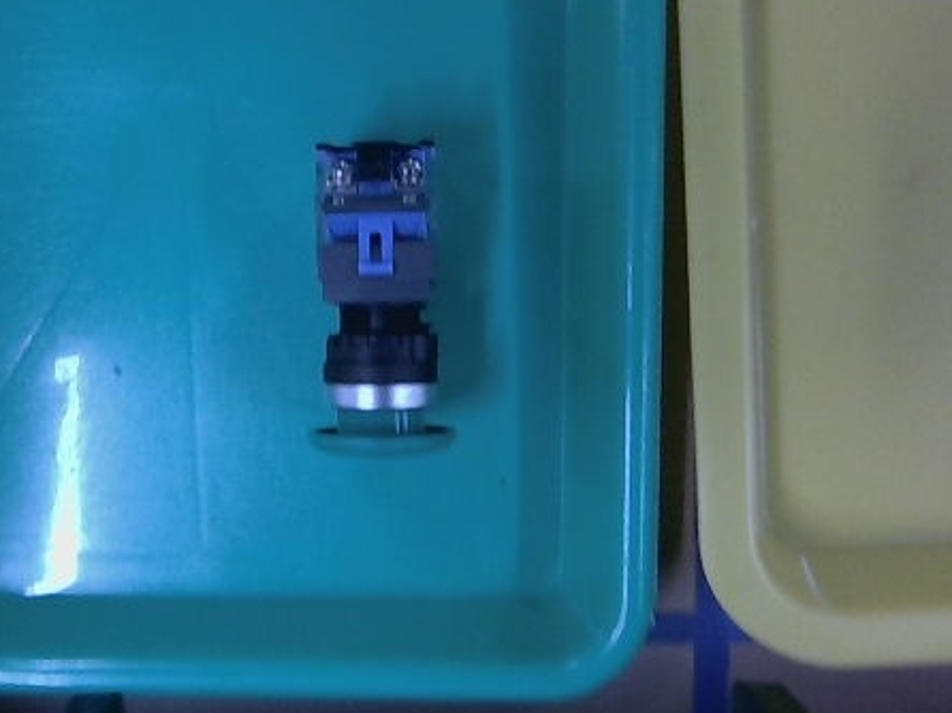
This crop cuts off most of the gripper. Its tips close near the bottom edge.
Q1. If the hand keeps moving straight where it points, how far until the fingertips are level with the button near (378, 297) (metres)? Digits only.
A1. 0.084

